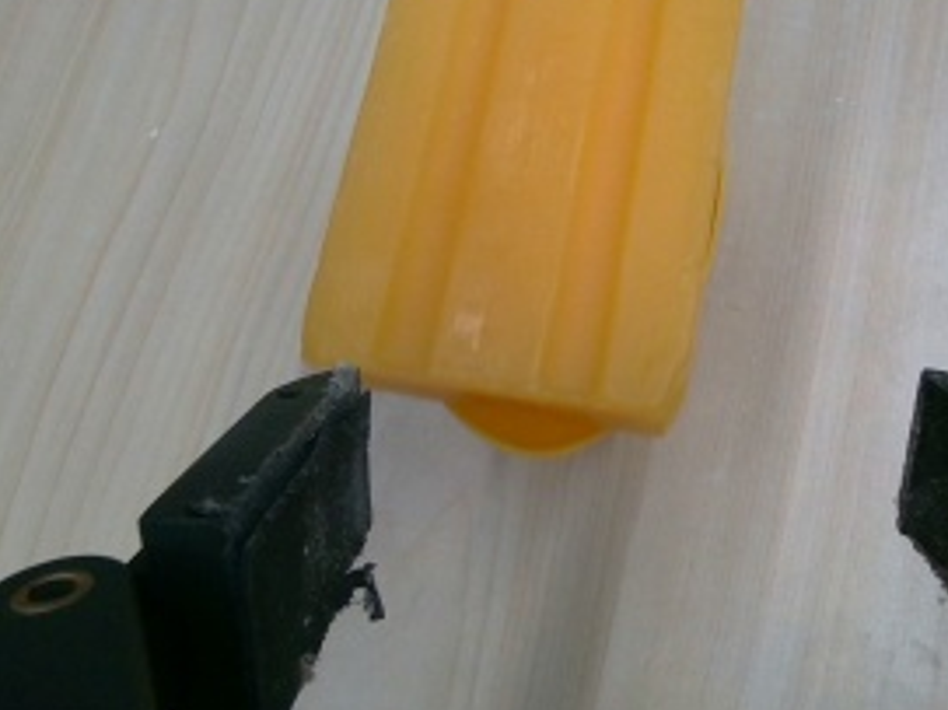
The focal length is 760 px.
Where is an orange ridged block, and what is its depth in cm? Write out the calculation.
Position in the image: (505, 302)
Endpoints: (355, 144), (715, 216)
Size in the image = √((715 − 355)² + (216 − 144)²) = 367 px
True size ≈ 7.0 cm
Distance from the camera = focal length × true size ÷ size in the image = 760 × 7.0 ÷ 367 = 14.5 cm
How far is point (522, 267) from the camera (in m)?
0.136
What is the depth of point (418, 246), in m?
0.140
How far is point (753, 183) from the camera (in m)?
0.229
